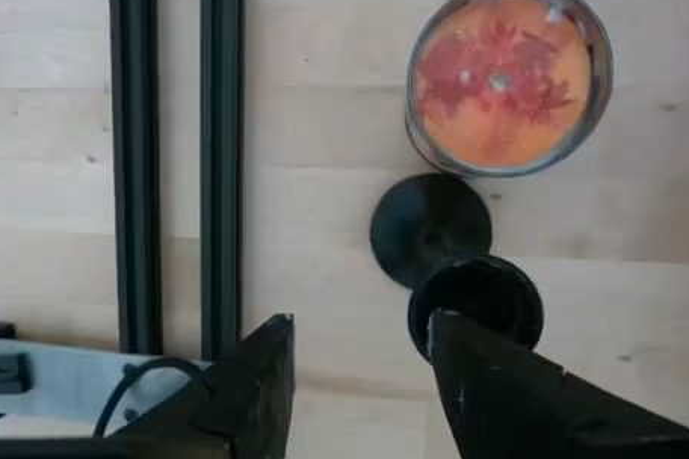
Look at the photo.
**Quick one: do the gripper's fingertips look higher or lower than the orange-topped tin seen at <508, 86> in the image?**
The gripper's fingertips are lower in the image.

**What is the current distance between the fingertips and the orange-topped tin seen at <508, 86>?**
Distance is 14.7 cm.

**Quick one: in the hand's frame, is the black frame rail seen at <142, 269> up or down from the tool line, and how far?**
It's 6.3 cm down in the gripper's frame.

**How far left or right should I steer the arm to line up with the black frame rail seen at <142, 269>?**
It's 11.5 cm left.

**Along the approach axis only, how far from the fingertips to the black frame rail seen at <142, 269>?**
18.0 cm or so.

